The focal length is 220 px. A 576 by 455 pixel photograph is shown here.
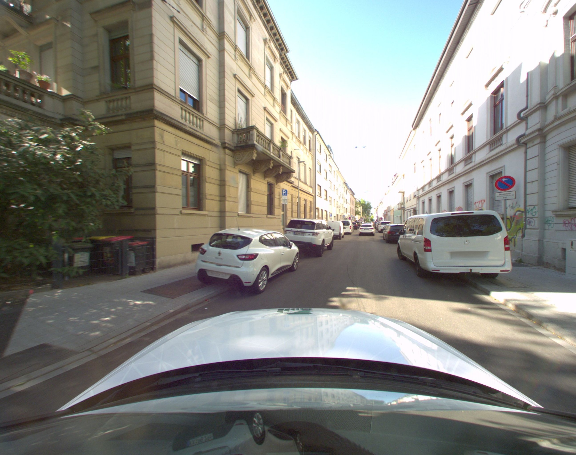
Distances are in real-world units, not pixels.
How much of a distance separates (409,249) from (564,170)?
4740 mm

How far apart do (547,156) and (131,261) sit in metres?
12.9

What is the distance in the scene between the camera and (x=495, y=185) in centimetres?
857

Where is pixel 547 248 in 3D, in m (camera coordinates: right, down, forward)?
(7.93, 0.66, 6.68)

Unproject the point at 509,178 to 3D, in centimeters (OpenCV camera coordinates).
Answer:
(833, -179, 826)

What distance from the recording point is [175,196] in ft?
24.2

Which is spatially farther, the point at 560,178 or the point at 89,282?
the point at 560,178

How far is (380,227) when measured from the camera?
105 feet

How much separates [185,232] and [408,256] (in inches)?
323

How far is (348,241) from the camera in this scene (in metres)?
17.9

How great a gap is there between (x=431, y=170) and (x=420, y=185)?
422 centimetres

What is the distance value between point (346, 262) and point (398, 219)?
139 feet

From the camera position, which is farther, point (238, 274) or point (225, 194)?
point (225, 194)

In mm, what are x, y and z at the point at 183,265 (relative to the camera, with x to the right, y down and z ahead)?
(-3762, 1325, 7440)

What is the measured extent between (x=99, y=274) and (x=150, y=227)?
181cm

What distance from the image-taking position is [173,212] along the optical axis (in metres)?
7.24

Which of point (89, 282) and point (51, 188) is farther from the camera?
point (89, 282)

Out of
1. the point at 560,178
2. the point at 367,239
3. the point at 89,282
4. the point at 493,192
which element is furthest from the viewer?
the point at 367,239

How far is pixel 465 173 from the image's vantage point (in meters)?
12.6

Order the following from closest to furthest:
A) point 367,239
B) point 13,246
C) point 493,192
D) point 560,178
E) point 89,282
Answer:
point 13,246 → point 89,282 → point 560,178 → point 493,192 → point 367,239

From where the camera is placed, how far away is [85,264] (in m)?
5.92

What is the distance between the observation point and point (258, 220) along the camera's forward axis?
12.1 m

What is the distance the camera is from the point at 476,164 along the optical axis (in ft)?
36.5
